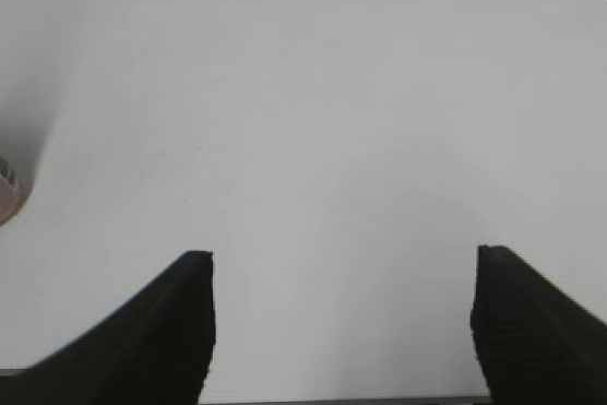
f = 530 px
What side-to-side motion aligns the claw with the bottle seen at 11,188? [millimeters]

left: 238 mm

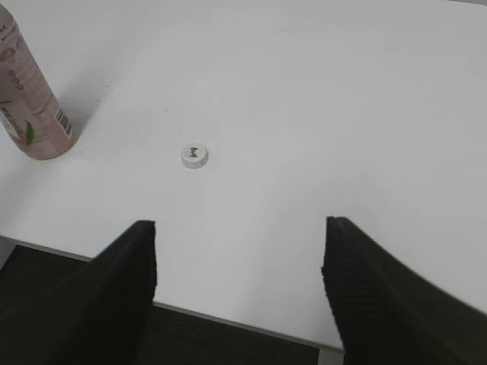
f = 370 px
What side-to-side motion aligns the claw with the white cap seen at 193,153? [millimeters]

left: 49 mm

